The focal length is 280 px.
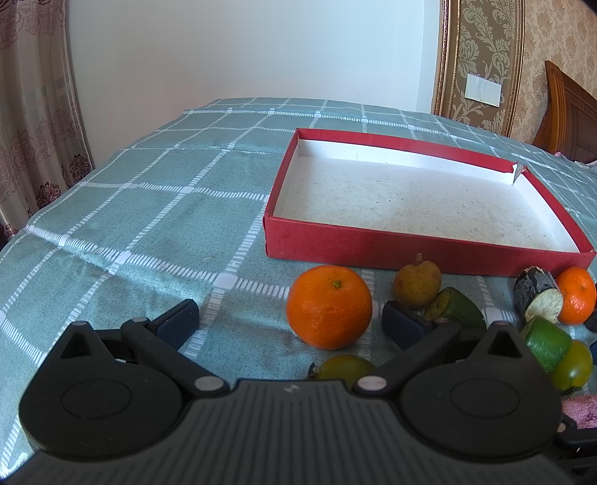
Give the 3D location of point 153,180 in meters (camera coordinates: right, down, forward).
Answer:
(-0.159, -0.065, 0.289)

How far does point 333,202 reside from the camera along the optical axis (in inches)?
9.61

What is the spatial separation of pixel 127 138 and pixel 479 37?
1267mm

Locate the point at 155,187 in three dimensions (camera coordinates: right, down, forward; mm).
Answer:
(-150, -55, 278)

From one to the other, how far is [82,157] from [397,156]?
3.440 feet

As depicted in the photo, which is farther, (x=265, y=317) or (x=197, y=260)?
(x=197, y=260)

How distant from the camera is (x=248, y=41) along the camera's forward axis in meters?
0.682

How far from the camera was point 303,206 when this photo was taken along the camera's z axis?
23.8cm

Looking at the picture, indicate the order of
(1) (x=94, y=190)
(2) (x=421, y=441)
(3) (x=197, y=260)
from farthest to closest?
(1) (x=94, y=190) > (3) (x=197, y=260) > (2) (x=421, y=441)

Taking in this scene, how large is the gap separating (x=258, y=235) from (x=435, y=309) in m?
0.137

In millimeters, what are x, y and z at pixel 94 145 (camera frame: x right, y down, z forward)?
(-732, -341, 807)

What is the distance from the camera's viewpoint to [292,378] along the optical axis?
124 millimetres

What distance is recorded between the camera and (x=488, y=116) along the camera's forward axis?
0.757 metres

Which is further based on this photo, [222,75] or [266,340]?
[222,75]

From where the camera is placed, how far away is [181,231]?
216 millimetres

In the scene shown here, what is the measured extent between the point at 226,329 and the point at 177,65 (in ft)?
2.851

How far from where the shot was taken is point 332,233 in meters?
0.165

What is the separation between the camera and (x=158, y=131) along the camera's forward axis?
0.448 meters

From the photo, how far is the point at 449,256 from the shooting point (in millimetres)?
162

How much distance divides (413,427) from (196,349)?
0.124 m

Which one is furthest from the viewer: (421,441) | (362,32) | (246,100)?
(362,32)

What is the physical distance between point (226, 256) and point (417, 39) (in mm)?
945

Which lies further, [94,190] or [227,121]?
[227,121]
